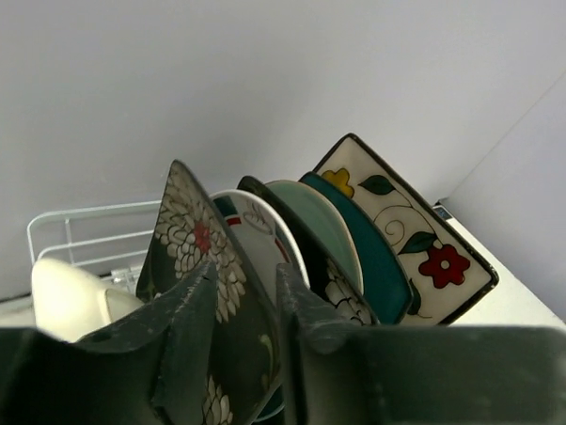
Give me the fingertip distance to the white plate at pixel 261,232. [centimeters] 15.6 cm
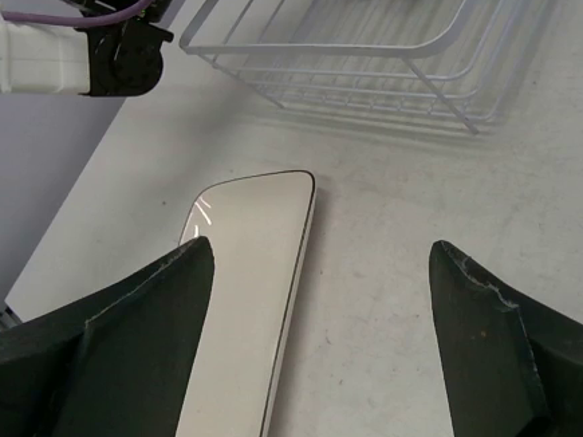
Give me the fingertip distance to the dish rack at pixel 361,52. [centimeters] 22.3 cm
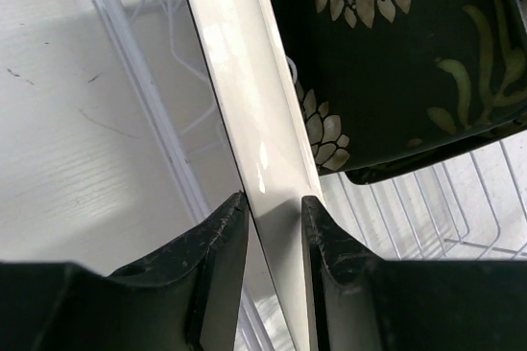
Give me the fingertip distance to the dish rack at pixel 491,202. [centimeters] 41.4 cm
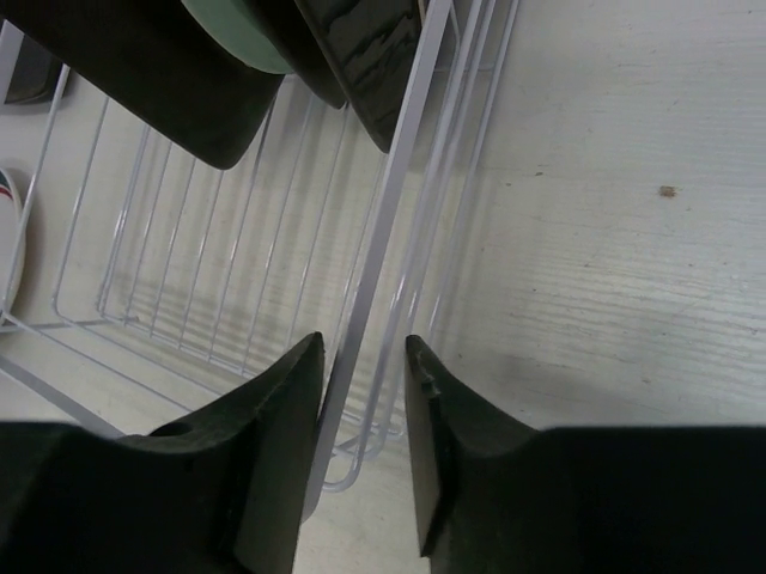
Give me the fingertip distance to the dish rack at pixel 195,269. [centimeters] 23.4 cm
